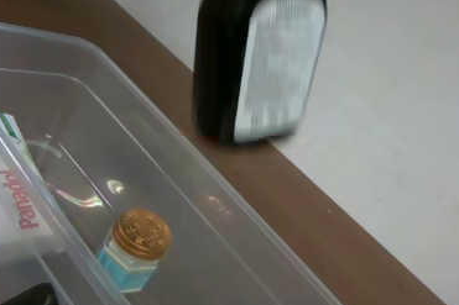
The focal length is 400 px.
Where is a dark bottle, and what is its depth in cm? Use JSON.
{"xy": [262, 11], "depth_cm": 14.1}
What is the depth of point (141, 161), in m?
0.325
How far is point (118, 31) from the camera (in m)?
0.682
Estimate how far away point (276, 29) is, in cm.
14.9
